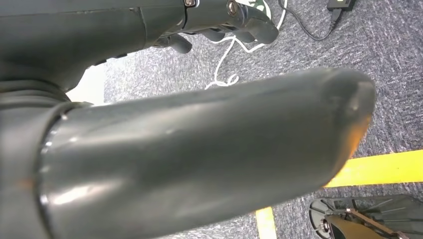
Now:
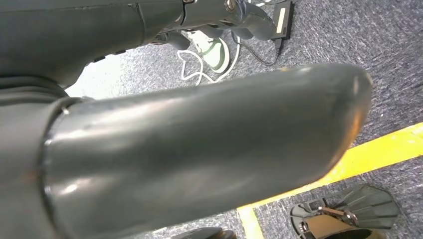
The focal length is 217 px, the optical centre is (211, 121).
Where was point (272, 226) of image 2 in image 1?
[285, 213]
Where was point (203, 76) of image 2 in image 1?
[236, 42]
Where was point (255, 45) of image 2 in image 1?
[304, 13]
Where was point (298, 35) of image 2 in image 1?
[364, 6]
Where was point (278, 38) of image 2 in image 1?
[337, 8]
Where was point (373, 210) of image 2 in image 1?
[411, 225]
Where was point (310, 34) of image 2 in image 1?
[381, 7]
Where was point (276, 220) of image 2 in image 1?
[291, 209]
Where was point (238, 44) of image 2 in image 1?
[284, 9]
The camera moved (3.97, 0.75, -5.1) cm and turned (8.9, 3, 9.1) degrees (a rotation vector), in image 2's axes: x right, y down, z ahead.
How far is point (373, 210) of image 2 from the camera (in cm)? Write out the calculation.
Match in image 1: (411, 225)
Lens distortion: small
Without the rotation = (411, 225) rotated by (-8.9, -3, -9.1) degrees = (422, 229)
Shift in x = 422 - 373 = 49 px
Pixels from centre = 422 - 211 = 211 px
Depth = (focal length · move right - pixels from centre · move ahead) / shift = (217 · 3.97 - 211 · (-5.1)) / 49 = (861.49 - (-1076.1)) / 49 = 1937.59 / 49 = 39.5 cm
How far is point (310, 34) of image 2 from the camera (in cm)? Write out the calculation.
Match in image 1: (381, 7)
Lens distortion: small
Without the rotation = (381, 7) rotated by (-8.9, -3, -9.1) degrees = (337, 29)
Shift in x = 337 - 310 = 27 px
Pixels from centre = 337 - 211 = 126 px
Depth = (focal length · move right - pixels from centre · move ahead) / shift = (217 · 3.97 - 126 · (-5.1)) / 27 = (861.49 - (-642.6)) / 27 = 1504.09 / 27 = 55.7 cm
